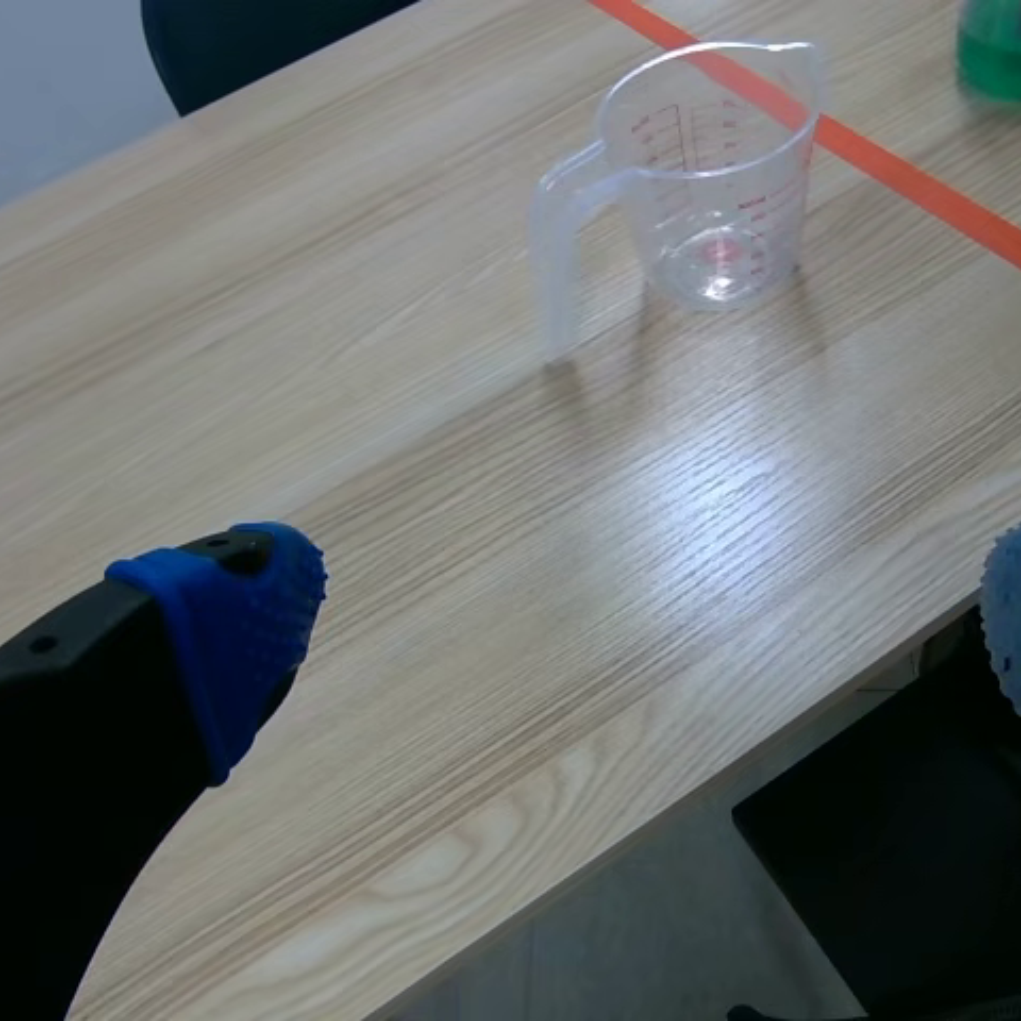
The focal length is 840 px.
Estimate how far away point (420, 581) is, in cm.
34.3
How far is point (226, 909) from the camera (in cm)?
28.5
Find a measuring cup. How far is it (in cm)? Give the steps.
Position in the image: (734, 243)
Edge pixels: (642, 66), (713, 307)
Span in pixels = sqrt((713 - 642)**2 + (307 - 66)**2) = 251 px
Physical span ~ 10.9 cm
Depth = focal length * physical span / span in pixels = 840 * 10.9 / 251 = 36.5 cm
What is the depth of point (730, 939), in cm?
92.0
